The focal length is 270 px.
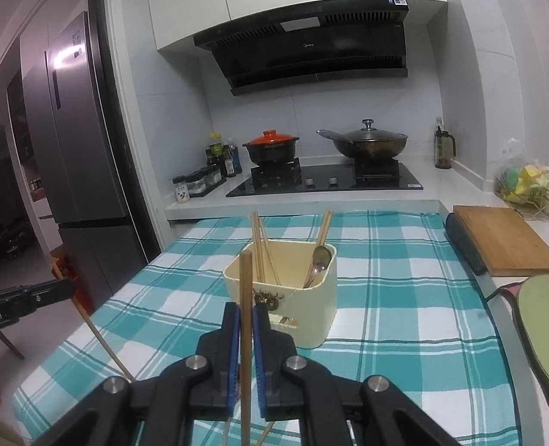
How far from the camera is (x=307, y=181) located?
0.957 m

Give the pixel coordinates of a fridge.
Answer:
(84, 148)

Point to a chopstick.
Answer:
(245, 444)

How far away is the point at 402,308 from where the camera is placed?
1.385 ft

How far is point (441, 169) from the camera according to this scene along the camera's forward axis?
1025 millimetres

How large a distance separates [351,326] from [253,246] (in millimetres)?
223

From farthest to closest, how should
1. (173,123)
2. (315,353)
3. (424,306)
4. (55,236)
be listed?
(55,236) > (173,123) > (424,306) > (315,353)

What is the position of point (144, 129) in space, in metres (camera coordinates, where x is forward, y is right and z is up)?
(0.901, -0.495, 0.374)

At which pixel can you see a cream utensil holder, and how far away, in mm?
[287, 299], 351 mm

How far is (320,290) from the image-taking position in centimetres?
34.5

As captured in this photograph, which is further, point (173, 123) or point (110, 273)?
point (110, 273)

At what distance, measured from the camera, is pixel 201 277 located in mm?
615

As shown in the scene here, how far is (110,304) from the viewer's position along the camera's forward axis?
0.540 metres

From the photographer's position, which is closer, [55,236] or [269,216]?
[269,216]

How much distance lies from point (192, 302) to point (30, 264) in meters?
4.173

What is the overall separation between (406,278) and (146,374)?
0.523m

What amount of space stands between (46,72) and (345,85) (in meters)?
1.560

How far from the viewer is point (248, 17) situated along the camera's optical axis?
802mm

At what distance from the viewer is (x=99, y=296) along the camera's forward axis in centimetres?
144.5

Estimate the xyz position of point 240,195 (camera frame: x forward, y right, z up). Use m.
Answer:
(1.009, -0.128, 0.104)
